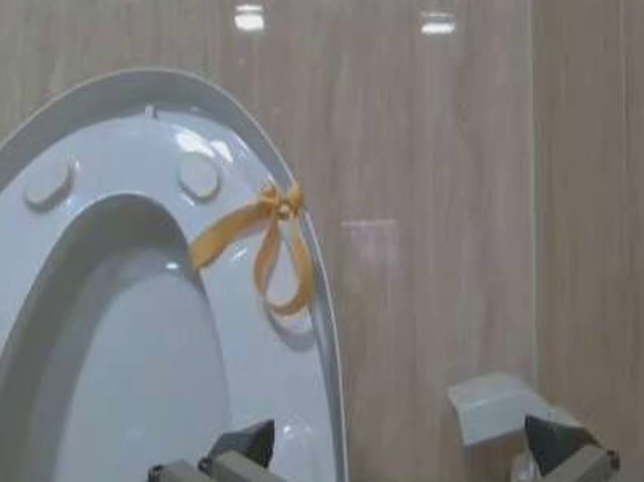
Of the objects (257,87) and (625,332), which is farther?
(257,87)

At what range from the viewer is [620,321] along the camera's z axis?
0.499 m

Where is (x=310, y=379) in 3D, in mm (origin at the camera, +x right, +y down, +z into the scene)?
(-8, 81, 407)

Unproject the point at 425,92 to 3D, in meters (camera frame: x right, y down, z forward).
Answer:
(0.152, -0.162, 0.755)

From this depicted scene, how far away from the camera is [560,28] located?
2.150 feet

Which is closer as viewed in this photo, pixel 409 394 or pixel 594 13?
pixel 594 13

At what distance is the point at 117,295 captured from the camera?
0.514 metres

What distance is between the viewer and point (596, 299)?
550 millimetres

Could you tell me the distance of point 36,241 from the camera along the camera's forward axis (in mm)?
477

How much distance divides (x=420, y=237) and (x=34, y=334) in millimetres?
474

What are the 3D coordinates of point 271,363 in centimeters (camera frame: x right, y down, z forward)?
(-3.8, 7.3, 41.7)

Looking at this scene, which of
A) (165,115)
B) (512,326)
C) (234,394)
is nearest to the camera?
(234,394)

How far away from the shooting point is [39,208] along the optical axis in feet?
1.575

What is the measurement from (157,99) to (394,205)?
1.114 ft

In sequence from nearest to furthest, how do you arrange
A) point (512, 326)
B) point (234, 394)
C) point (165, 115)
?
point (234, 394) → point (165, 115) → point (512, 326)

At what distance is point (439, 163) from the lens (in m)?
0.745

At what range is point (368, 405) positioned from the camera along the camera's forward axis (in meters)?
0.730

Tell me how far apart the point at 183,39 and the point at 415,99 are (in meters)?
0.339

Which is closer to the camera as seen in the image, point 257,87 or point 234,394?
point 234,394

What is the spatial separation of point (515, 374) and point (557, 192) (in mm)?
199

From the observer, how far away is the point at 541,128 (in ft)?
2.347

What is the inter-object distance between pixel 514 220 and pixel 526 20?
22.4cm

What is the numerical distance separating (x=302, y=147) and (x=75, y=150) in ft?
1.097
